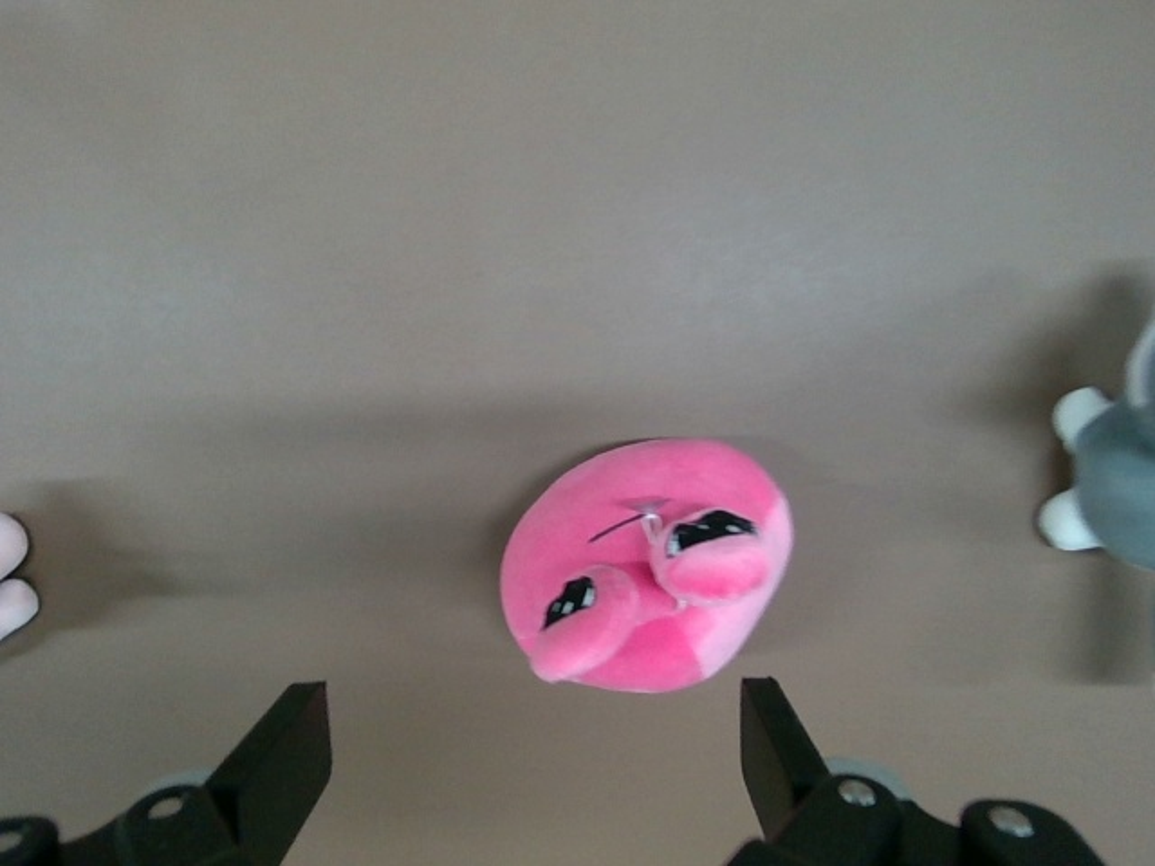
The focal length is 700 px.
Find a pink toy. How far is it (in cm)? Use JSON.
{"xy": [643, 567], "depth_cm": 36.3}
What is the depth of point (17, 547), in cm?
52.9
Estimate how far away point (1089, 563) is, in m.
0.49
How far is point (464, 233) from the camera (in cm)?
48.8
